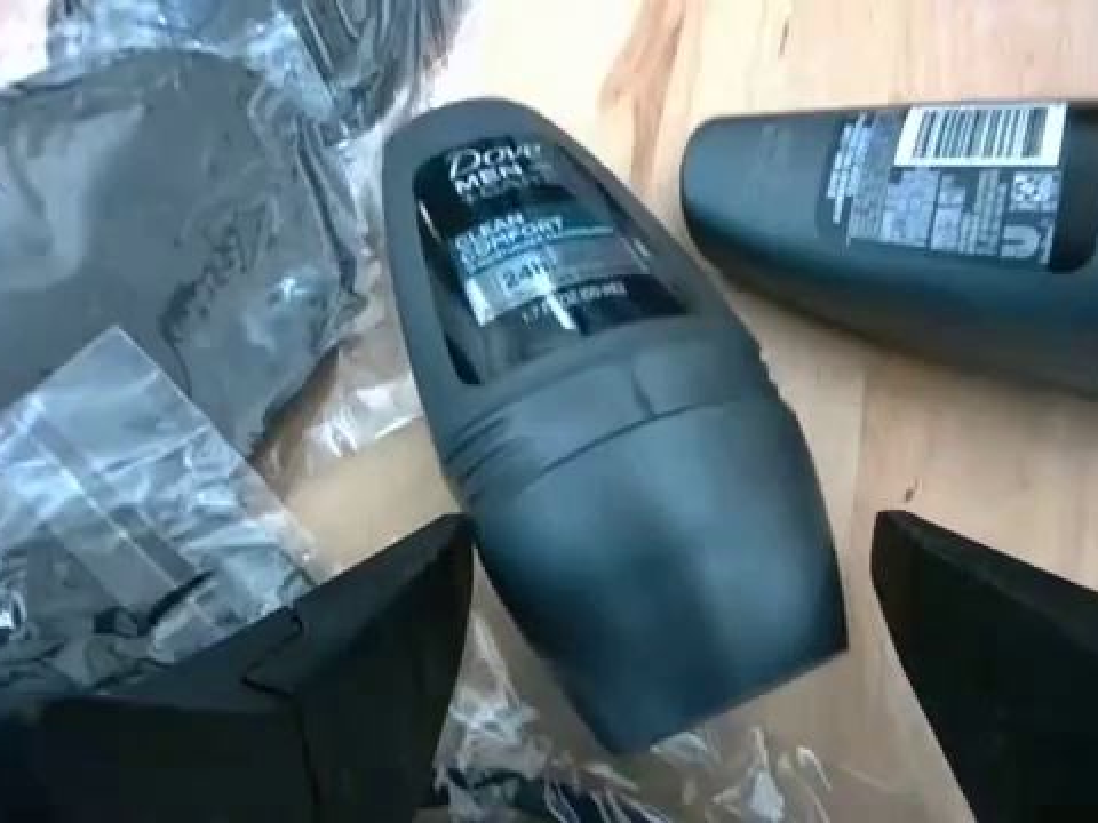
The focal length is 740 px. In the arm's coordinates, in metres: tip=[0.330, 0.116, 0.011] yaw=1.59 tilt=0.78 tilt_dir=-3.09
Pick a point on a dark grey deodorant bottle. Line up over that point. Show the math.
Dark grey deodorant bottle: pixel (607, 526)
Where the gripper would land: (669, 540)
Error right in the image ≈ -0.009 m
Error up in the image ≈ -0.004 m
Image right, in the arm's axes = (cos(yaw), sin(yaw)) = (cos(1.59), sin(1.59)) = (-0.019, 1.000)
Image up, in the arm's axes = (-sin(yaw), cos(yaw)) = (-1.000, -0.019)
Move = error right * image right + error up * image up = -0.009 * (-0.019, 1.000) + (-0.004) * (-1.000, -0.019) = (0.004, -0.009) m
Target = tip + move = (0.330, 0.116) + (0.004, -0.009) = (0.334, 0.107) m
Distance to move = sqrt(0.004^2 + (-0.009)^2) = 0.010 m
Lined up already (within 0.02 m)? 0.010 < 0.02, so yes
